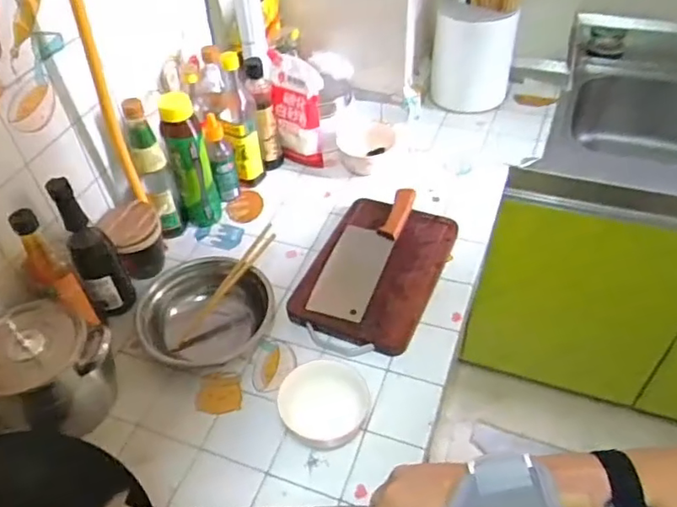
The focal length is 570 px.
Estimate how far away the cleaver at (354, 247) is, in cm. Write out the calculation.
Edges: (402, 188), (342, 320)
Real size ≈ 23.6 cm
Size in the image = √((402 − 342)² + (320 − 188)²) = 145 px
Depth = focal length × real size ÷ size in the image = 570 × 23.6 ÷ 145 = 92.8 cm
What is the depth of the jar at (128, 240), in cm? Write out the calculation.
Edges: (118, 205), (161, 271)
Real size ≈ 13.0 cm
Size in the image = √((161 − 118)² + (271 − 205)²) = 79 px
Depth = focal length × real size ÷ size in the image = 570 × 13.0 ÷ 79 = 93.8 cm
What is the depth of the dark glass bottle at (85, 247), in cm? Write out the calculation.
Edges: (52, 178), (123, 314)
Real size ≈ 22.3 cm
Size in the image = √((123 − 52)² + (314 − 178)²) = 153 px
Depth = focal length × real size ÷ size in the image = 570 × 22.3 ÷ 153 = 83.1 cm
